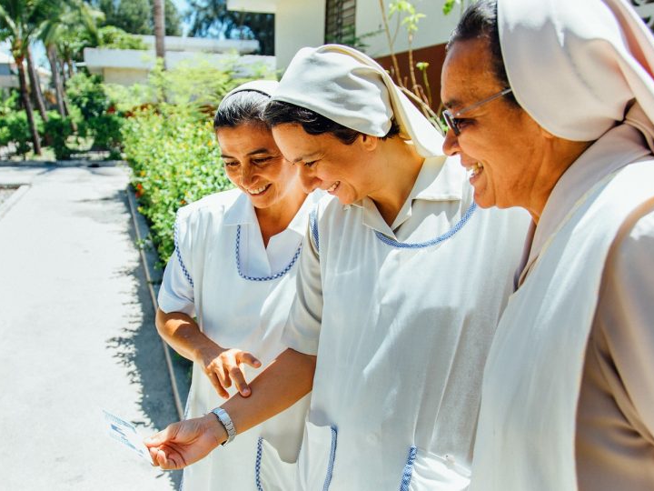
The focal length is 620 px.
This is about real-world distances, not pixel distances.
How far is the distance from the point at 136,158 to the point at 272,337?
9154 mm

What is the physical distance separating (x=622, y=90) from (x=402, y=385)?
772 mm

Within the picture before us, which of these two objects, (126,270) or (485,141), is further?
(126,270)

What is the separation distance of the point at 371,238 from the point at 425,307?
9.4 inches

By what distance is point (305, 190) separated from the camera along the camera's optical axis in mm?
1681

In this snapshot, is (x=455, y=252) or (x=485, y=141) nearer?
(x=485, y=141)

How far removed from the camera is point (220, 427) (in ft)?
5.46

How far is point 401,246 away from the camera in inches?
59.1

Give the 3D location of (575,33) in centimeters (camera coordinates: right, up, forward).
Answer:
(37, 32, 95)

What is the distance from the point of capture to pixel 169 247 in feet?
16.0

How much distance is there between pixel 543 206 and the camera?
1.17 m

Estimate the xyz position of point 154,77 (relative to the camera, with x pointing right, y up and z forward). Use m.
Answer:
(-4.33, 4.21, 15.48)

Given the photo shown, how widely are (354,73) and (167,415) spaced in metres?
3.31

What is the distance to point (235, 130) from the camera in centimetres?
196

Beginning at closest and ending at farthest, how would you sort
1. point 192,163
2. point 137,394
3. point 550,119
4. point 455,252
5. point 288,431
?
point 550,119
point 455,252
point 288,431
point 137,394
point 192,163

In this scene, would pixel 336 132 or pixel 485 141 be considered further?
pixel 336 132

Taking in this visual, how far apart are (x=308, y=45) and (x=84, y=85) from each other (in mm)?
23464

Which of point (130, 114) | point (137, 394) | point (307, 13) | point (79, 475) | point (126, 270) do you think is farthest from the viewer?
point (130, 114)

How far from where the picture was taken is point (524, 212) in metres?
1.42

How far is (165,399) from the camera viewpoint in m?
4.42

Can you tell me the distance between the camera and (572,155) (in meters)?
1.10

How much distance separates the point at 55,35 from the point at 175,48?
16.6ft

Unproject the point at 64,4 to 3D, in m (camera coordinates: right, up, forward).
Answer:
(-10.55, 9.71, 24.59)
